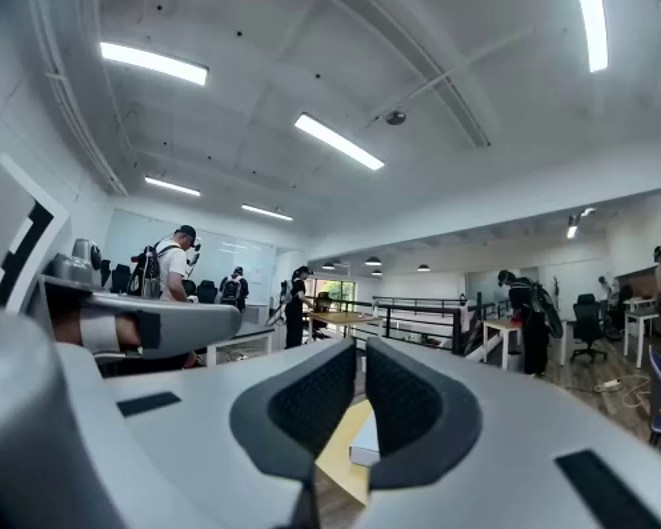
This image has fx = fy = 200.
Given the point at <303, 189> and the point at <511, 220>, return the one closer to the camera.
the point at <511, 220>
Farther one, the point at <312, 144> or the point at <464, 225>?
the point at <312, 144>
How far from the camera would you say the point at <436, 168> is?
~9.6 ft
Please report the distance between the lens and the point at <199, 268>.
~15.9 ft
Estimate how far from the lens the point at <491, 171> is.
~7.0 ft
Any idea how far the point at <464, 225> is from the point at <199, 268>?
~19.1 ft
